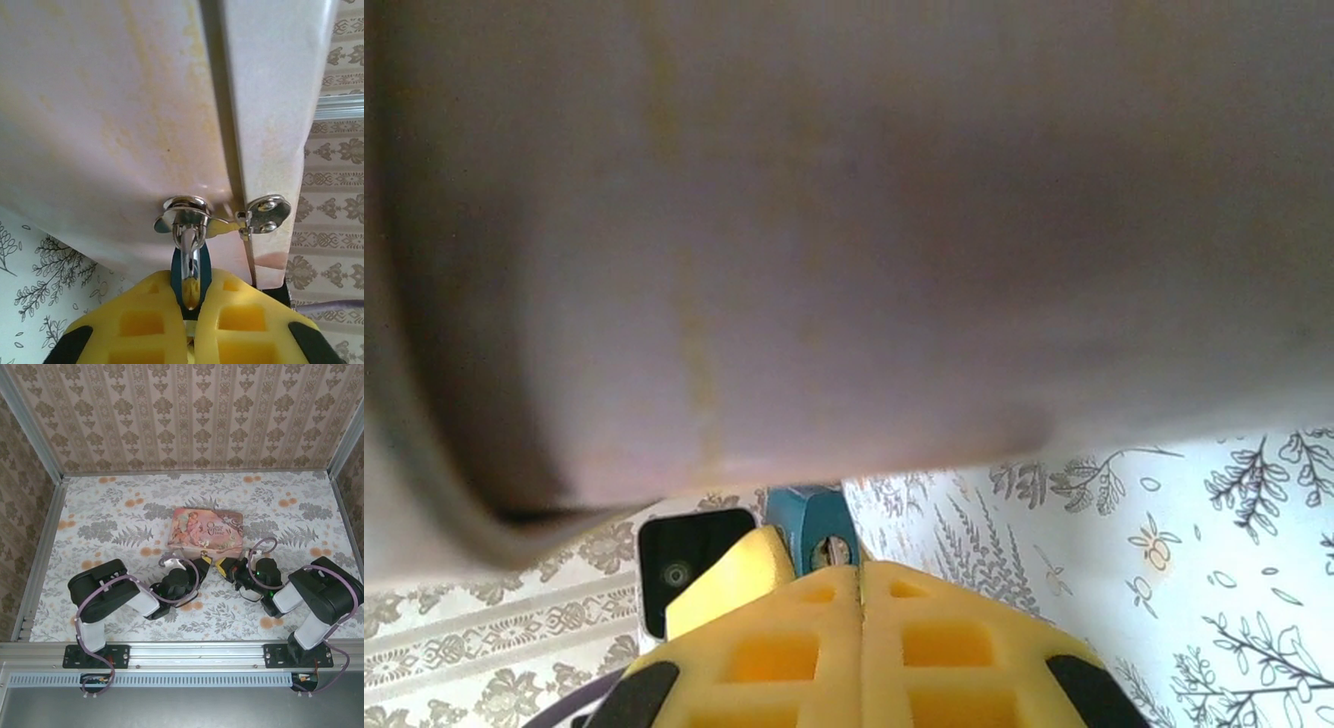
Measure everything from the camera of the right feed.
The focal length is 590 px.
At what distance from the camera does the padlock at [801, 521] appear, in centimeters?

11.1 centimeters

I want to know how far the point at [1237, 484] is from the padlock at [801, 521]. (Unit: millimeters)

81 millimeters

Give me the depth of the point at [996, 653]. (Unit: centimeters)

6.7 centimeters

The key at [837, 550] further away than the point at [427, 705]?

no

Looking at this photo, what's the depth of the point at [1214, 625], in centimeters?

12.2 centimeters

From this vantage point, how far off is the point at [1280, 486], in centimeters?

9.9 centimeters

